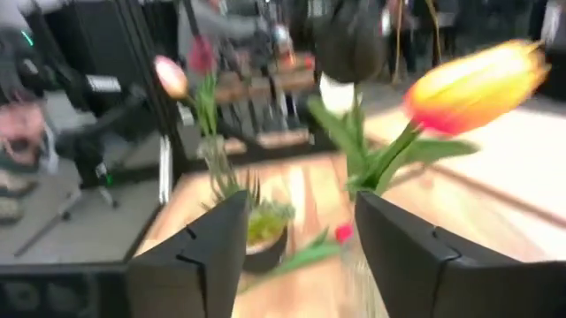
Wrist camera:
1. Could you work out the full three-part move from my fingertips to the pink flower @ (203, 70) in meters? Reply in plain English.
In the end effector's own frame, reaching the pink flower @ (203, 70) takes a move of 0.119 meters left, 0.027 meters up and 0.321 meters forward.
